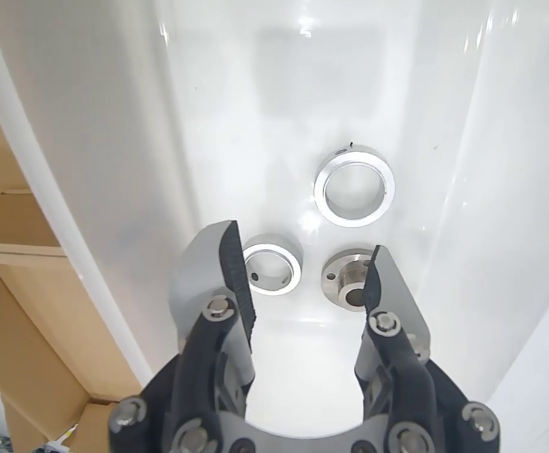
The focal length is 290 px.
How far is pixel x=252, y=136 located from pixel x=1, y=173? (in centimeters) Tell me briefly.
The vector from pixel x=252, y=136 to pixel x=1, y=173 has a length of 20.2 cm.

Pixel x=435, y=264 from pixel x=231, y=139, distance? (in centimeters) Tell me briefly.
The estimated distance from pixel x=231, y=139 to pixel x=435, y=264 is 17.1 cm.

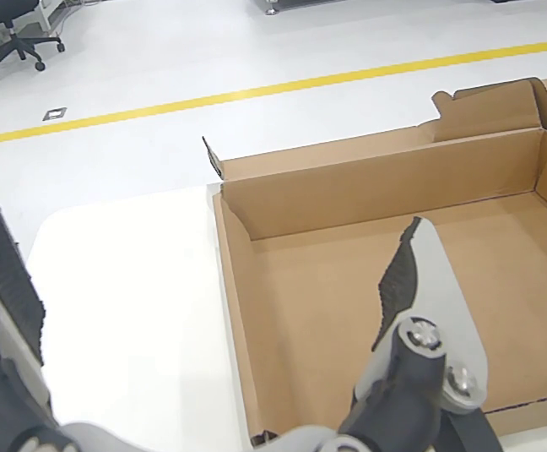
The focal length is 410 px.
How far is pixel x=505, y=376 located from pixel x=73, y=200? (in centimeters) Tell me briefly.
The vector from pixel x=505, y=376 to pixel x=73, y=200 has a length of 158.4 cm.

Pixel x=354, y=148 from pixel x=140, y=242, distance? (in centimeters) Tell me briefly.
The estimated distance from pixel x=140, y=242 to pixel x=354, y=148 is 34.3 cm.

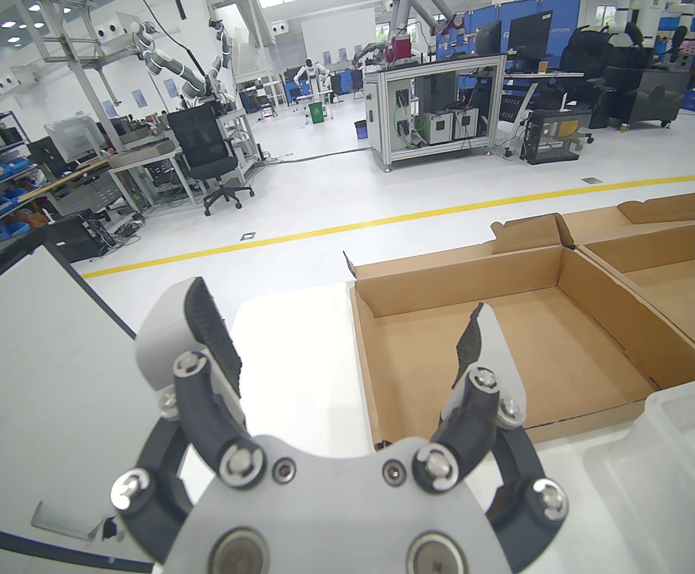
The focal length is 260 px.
How far is pixel x=347, y=210 located from pixel x=591, y=154? (in centimeters) Tell me briefly.
The vector from pixel x=347, y=210 to pixel x=591, y=154 has a length of 254.7 cm.

Pixel x=99, y=356 from pixel x=146, y=115, distance? (in centimeters) Tell me briefly.
The estimated distance from pixel x=146, y=115 to pixel x=99, y=356 is 460.7 cm.

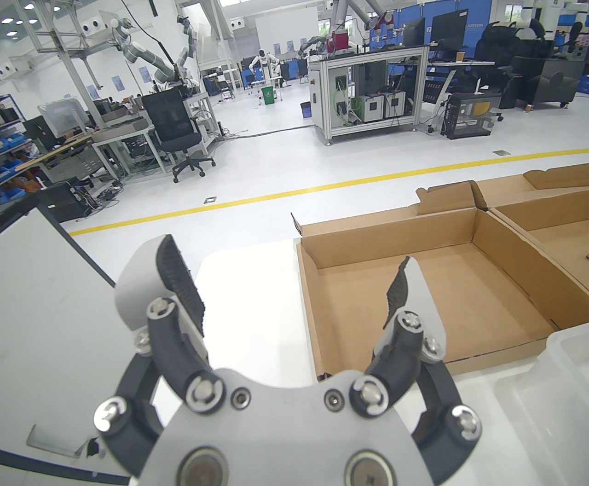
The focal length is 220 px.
How far is pixel x=184, y=190 located from pixel x=118, y=188? (in centimeters) Tell me briefly.
The vector from pixel x=184, y=190 to pixel x=118, y=188 has a length of 133.9 cm.

Pixel x=424, y=62 from pixel x=251, y=51, distance? (in centimeters) Tell me briefly.
The estimated distance from pixel x=251, y=51 to pixel x=424, y=62 is 478.3 cm.

